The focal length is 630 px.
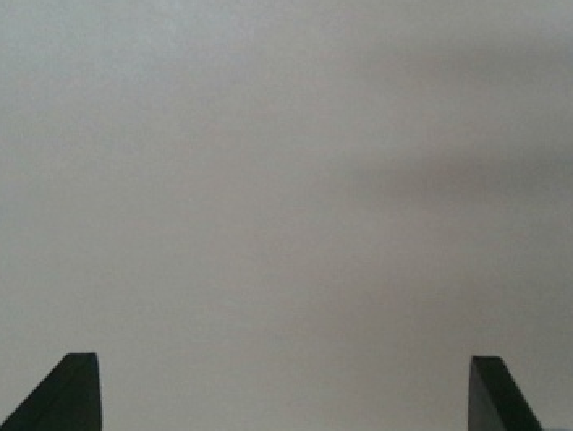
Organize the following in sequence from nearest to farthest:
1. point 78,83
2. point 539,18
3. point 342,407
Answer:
point 539,18 < point 78,83 < point 342,407

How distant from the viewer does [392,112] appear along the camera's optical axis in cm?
51.3

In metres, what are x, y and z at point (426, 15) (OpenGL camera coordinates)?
(0.113, 0.161, -0.487)

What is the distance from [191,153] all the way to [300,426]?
0.895ft

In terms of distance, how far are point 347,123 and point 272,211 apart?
100 millimetres

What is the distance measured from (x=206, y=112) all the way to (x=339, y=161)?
0.392ft

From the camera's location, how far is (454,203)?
20.85 inches

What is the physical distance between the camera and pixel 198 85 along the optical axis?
52.4cm

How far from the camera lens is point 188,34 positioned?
1.681 ft

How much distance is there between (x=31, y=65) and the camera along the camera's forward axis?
53.4 centimetres

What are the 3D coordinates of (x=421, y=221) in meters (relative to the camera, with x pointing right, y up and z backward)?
(0.117, -0.005, -0.537)

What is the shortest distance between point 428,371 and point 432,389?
18mm

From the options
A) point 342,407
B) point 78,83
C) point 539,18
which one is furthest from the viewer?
point 342,407

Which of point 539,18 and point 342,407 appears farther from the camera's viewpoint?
point 342,407

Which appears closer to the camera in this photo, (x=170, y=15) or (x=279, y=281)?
(x=170, y=15)

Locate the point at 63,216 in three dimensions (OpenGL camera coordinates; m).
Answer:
(-0.196, 0.000, -0.569)

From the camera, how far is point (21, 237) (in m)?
0.578

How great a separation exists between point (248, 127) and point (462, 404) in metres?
0.336

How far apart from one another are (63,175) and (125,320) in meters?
0.142

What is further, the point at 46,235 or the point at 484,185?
the point at 46,235

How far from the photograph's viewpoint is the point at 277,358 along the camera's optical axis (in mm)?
587

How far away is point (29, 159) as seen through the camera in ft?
1.828

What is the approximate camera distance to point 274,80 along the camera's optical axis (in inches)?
20.29
